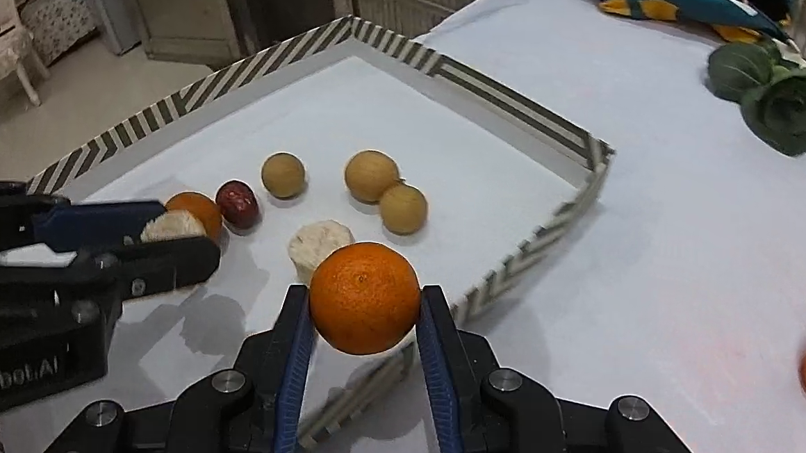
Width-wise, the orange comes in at 30 millimeters.
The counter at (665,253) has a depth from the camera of 181 millimeters.
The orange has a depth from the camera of 108 millimeters.
